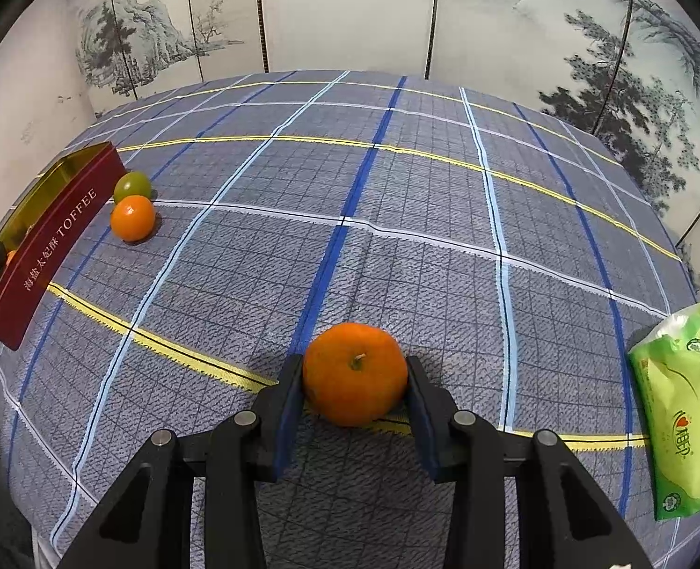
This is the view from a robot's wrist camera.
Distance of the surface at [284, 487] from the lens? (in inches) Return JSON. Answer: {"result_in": 3.7}
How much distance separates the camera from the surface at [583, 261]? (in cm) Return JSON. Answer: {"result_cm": 16.7}
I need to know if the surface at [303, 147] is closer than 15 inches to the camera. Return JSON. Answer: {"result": true}
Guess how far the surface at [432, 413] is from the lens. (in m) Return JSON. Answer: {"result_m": 0.079}
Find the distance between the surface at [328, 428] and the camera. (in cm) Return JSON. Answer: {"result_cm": 10.9}
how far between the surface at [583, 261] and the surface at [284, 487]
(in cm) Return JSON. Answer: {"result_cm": 24.0}
